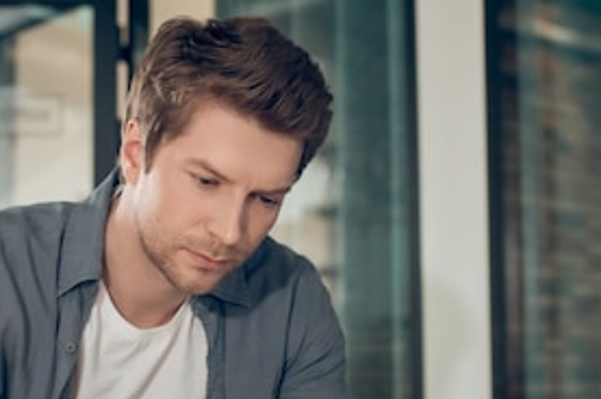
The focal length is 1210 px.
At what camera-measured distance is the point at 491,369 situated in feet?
8.14

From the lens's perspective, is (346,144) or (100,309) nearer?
(100,309)

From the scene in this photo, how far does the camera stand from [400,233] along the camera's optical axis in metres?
2.74

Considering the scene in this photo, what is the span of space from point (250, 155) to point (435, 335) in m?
1.35

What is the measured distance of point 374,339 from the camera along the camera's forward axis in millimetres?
2785

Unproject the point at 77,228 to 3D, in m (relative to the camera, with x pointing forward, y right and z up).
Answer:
(1.46, -0.27, -0.03)

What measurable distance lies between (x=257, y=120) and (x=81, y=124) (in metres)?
2.34

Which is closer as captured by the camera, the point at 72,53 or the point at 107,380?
the point at 107,380

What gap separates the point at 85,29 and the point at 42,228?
218 centimetres

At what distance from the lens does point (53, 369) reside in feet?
4.52

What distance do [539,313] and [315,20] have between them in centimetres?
94

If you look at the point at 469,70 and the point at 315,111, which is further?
the point at 469,70

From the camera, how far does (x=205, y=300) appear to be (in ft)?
4.93

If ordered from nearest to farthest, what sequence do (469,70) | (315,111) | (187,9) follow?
(315,111) < (469,70) < (187,9)

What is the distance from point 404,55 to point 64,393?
1.56 metres

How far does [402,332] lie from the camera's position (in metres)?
2.73

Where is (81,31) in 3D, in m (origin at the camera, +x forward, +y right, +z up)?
(3.56, -0.64, 0.50)

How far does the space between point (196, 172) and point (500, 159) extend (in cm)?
132

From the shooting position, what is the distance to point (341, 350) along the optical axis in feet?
5.07

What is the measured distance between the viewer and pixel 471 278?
2535 millimetres

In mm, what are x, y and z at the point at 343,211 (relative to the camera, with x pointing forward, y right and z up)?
(2871, 100, -29)

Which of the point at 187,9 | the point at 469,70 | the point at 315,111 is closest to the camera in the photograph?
the point at 315,111

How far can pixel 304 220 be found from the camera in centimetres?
296
